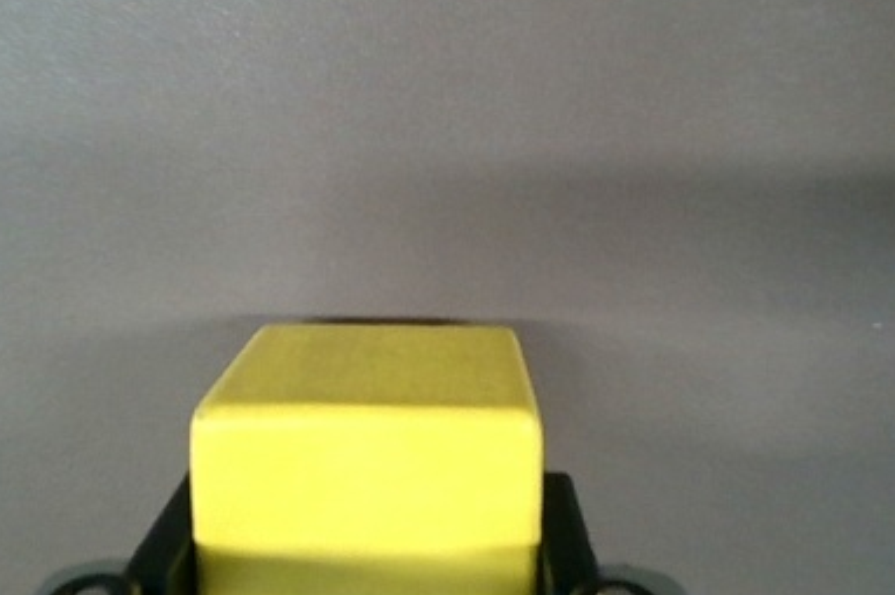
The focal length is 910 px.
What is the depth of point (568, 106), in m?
0.184
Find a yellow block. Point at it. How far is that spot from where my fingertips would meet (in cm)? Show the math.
Where the fingertips would meet: pixel (384, 523), depth ~ 16.4 cm
Yellow block: pixel (369, 453), depth ~ 13.0 cm
Ahead = object depth - fingertip depth = 13.0 - 16.4 = -3.4 cm
Right of the fingertips ~ 0.0 cm
Down from the fingertips ~ -2.2 cm
Distance = sqrt(ahead**2 + right**2 + down**2) = sqrt((-3.4)**2 + 0.0**2 + (-2.2)**2) = 4.0 cm
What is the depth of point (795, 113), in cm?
18.5
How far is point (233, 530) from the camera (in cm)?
13.1
